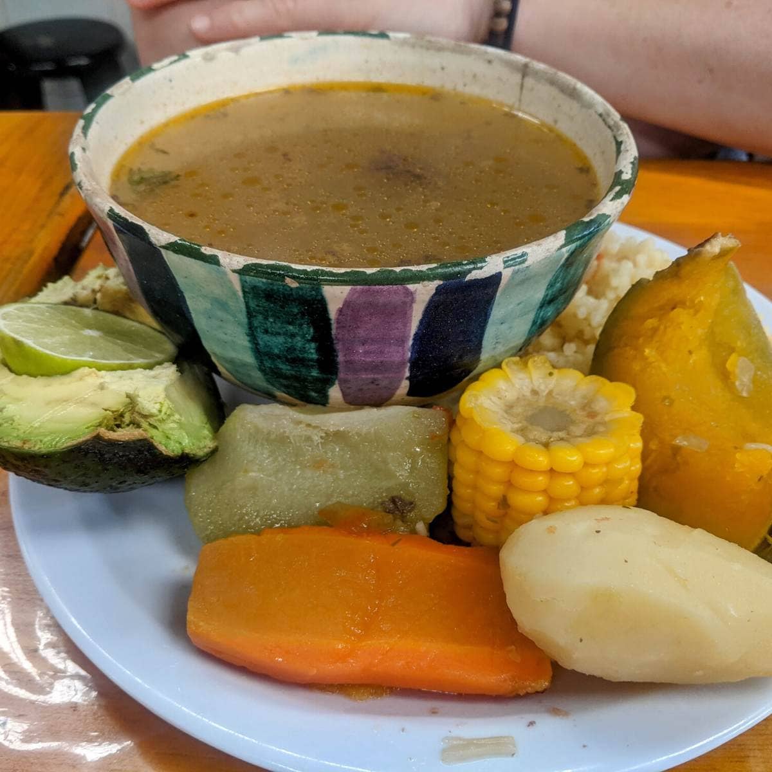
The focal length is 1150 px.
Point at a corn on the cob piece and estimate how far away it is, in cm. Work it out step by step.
Position in the image: (540, 447)
Endpoints: (451, 484), (630, 406)
Span in pixels = √((630 - 451)² + (484 - 406)²) = 195 px
True span ≈ 5.0 cm
Depth = focal length × true span / span in pixels = 1150 × 5.0 / 195 = 29.5 cm
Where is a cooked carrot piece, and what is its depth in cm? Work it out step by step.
Position in the image: (363, 612)
Endpoints: (193, 587), (545, 655)
Span in pixels = √((545 - 193)² + (655 - 587)²) = 359 px
True span ≈ 8.6 cm
Depth = focal length × true span / span in pixels = 1150 × 8.6 / 359 = 27.5 cm
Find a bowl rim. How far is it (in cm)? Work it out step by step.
Position in the image: (373, 274)
Endpoints: (72, 170), (635, 177)
Span in pixels = √((635 - 72)² + (177 - 170)²) = 563 px
True span ≈ 14.3 cm
Depth = focal length × true span / span in pixels = 1150 × 14.3 / 563 = 29.2 cm
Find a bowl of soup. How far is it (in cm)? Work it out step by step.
Position in the image: (352, 206)
Endpoints: (82, 194), (618, 210)
Span in pixels = √((618 - 82)² + (210 - 194)²) = 536 px
True span ≈ 15.6 cm
Depth = focal length × true span / span in pixels = 1150 × 15.6 / 536 = 33.5 cm
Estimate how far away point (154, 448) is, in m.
0.291
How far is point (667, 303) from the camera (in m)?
0.309
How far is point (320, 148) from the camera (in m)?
0.366
